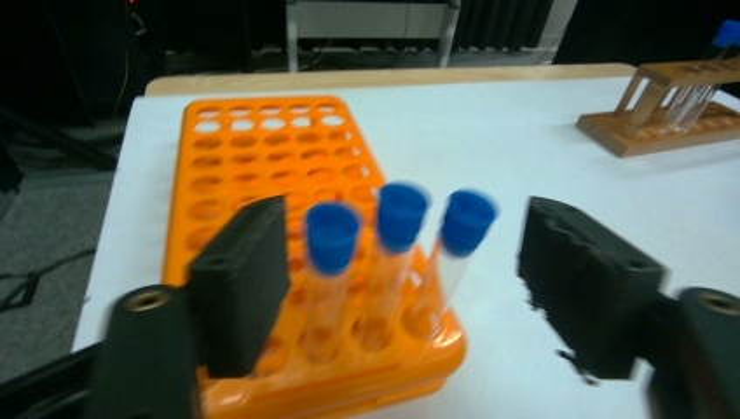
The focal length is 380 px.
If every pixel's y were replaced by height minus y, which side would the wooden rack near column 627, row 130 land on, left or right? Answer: Right
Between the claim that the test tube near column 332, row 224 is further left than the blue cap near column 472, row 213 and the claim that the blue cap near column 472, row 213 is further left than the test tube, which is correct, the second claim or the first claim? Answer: The first claim
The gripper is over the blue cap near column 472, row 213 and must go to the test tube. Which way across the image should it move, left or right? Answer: Left
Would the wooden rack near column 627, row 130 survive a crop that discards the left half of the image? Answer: Yes
